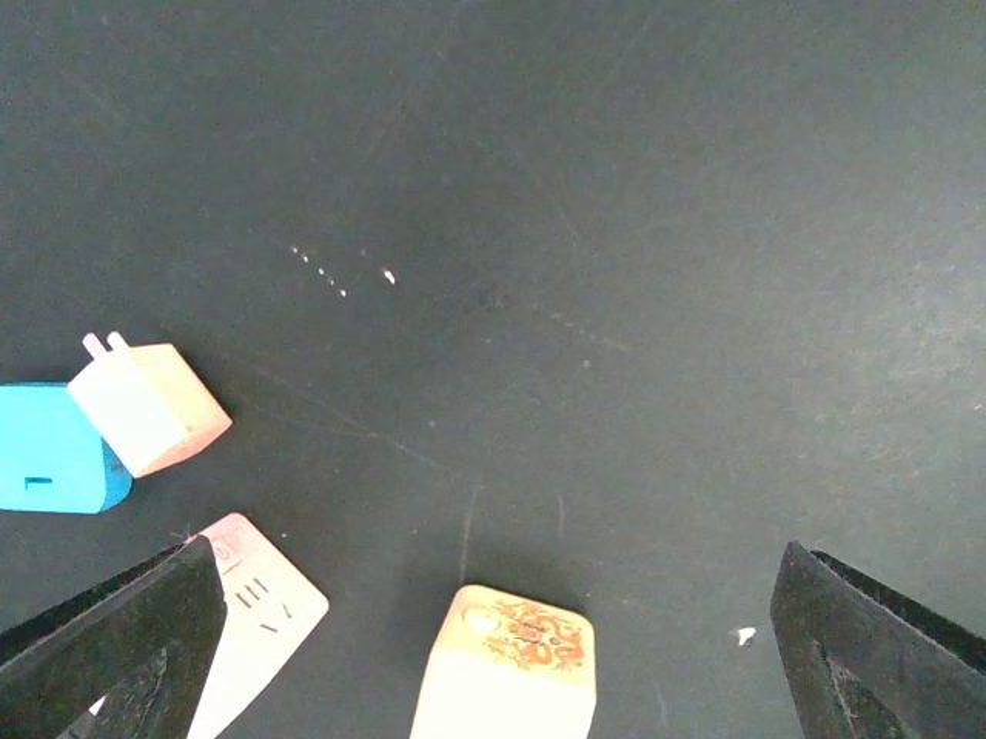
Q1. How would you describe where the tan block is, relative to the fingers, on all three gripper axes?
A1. right: 0.3cm, down: 10.5cm, forward: 6.7cm

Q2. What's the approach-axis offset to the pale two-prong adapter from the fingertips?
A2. about 12.4cm

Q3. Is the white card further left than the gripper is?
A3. yes

